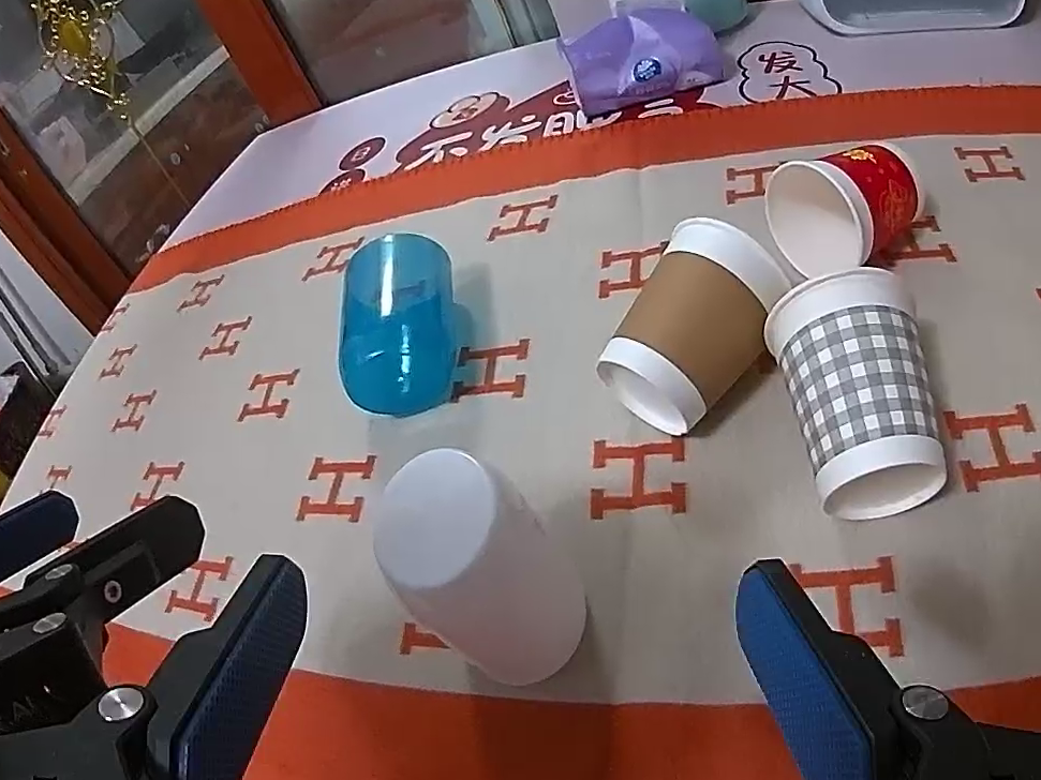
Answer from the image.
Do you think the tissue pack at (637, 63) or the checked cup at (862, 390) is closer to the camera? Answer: The checked cup
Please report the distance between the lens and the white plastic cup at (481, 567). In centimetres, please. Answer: 20.1 centimetres
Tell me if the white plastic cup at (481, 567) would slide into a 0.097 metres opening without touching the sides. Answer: Yes
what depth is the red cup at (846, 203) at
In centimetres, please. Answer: 28.7 centimetres
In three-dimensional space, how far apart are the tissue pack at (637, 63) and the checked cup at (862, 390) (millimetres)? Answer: 409 millimetres
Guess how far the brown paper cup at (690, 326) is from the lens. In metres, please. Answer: 0.279 metres
